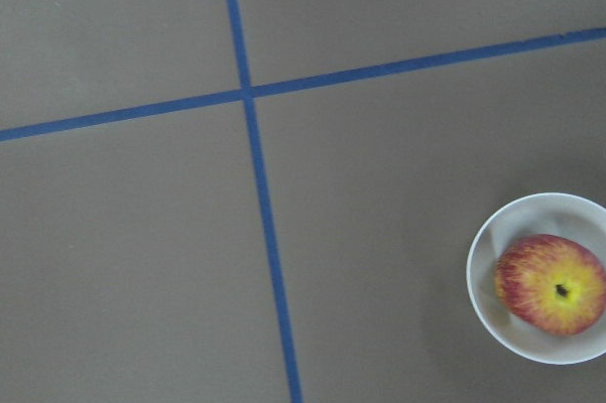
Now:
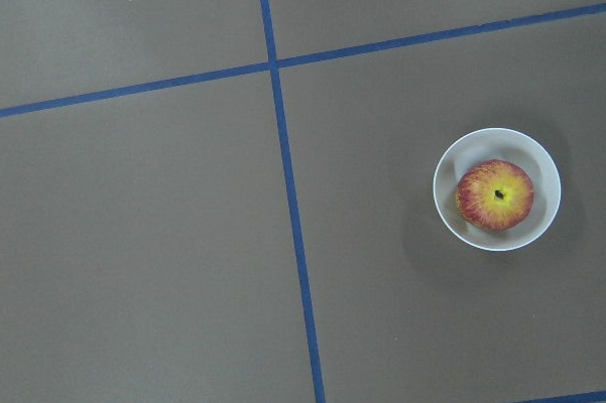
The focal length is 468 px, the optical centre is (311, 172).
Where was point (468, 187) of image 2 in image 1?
[516, 278]
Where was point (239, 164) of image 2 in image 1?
[203, 228]
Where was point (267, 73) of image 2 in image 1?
[239, 104]
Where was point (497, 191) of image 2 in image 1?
[559, 286]
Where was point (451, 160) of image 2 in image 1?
[488, 230]
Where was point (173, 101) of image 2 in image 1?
[116, 141]
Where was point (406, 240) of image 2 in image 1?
[426, 333]
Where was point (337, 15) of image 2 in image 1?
[332, 26]
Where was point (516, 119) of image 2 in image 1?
[574, 170]
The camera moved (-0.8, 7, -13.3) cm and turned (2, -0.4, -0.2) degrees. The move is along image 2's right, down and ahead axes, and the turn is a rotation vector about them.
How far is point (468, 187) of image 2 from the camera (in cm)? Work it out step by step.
Match in image 1: (516, 278)
Lens distortion: small
Without the rotation = (516, 278) rotated by (-2, 0.4, 0.2) degrees = (521, 296)
Disparity in y = 296 - 187 = 109 px
Pixels from centre = 296 - 172 = 124 px
Depth = (focal length * move down - pixels from centre * move ahead) / disparity = (468 * 7 - 124 * (-13.3)) / 109 = (3276 - (-1649.2)) / 109 = 4925.2 / 109 = 45.2 cm
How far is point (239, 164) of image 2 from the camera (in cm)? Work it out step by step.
Match in image 1: (203, 228)
Lens distortion: small
Without the rotation = (203, 228) rotated by (-2, 0.4, 0.2) degrees = (206, 244)
Disparity in y = 244 - 164 = 80 px
Pixels from centre = 244 - 172 = 72 px
Depth = (focal length * move down - pixels from centre * move ahead) / disparity = (468 * 7 - 72 * (-13.3)) / 80 = (3276 - (-957.6)) / 80 = 4233.6 / 80 = 52.9 cm
